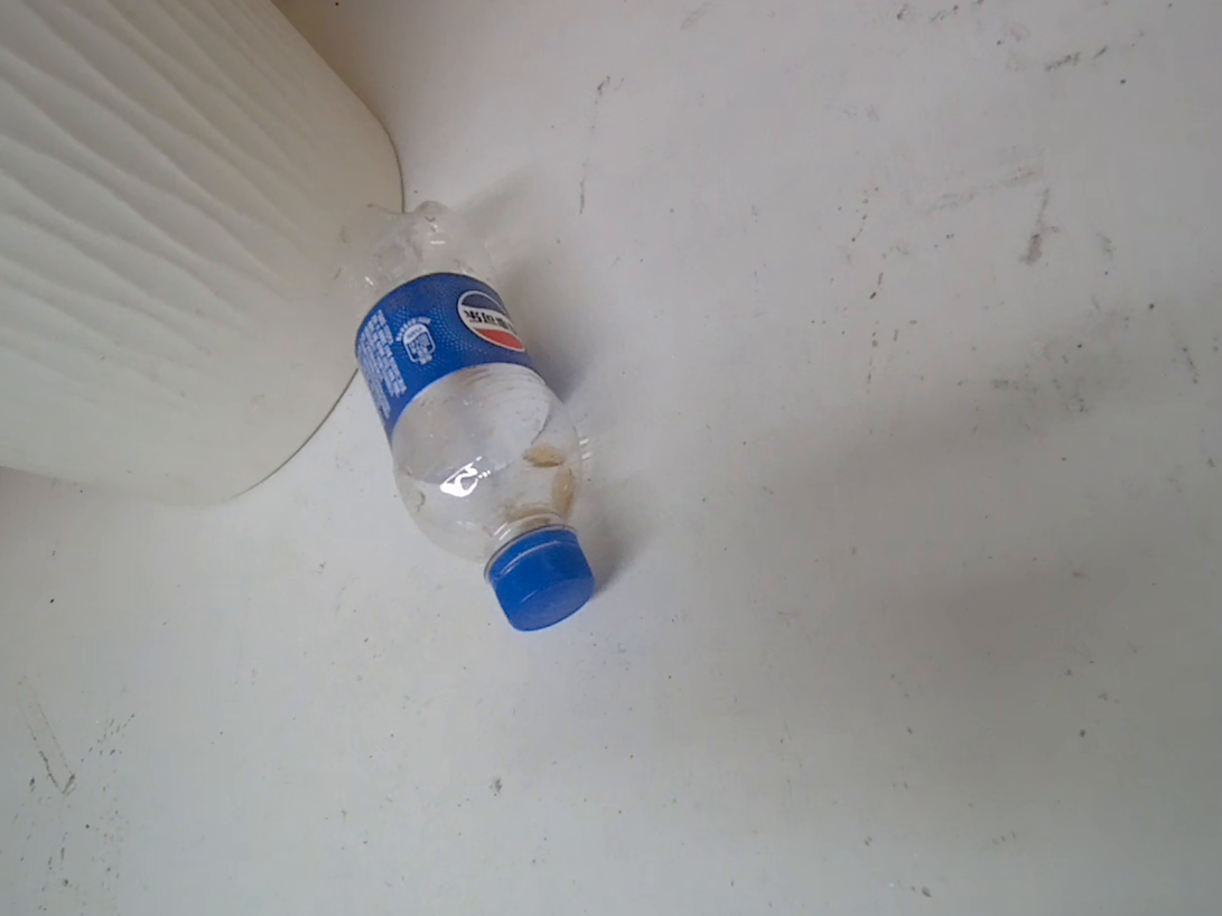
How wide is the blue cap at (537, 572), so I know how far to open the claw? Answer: I'd say 2.9 cm.
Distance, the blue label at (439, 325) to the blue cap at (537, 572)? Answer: 8.5 cm or so.
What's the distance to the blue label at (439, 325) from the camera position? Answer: Roughly 24.9 cm.
